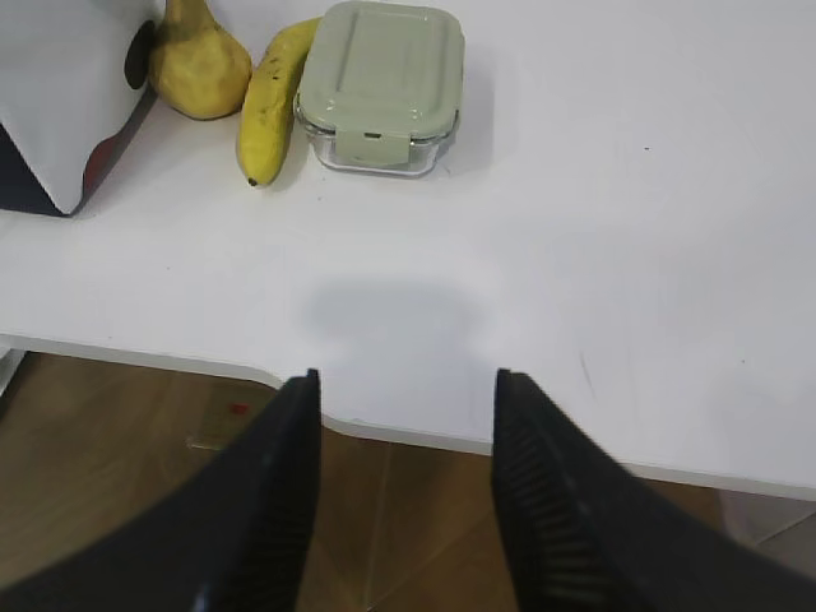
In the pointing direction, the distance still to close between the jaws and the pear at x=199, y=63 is 0.35 meters.
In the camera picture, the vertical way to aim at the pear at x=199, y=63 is up.
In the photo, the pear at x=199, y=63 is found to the left of the gripper.
